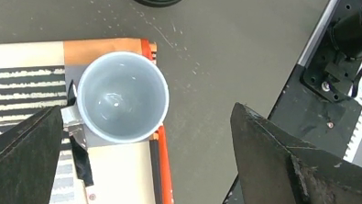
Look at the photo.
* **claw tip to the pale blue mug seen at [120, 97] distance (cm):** 25.4
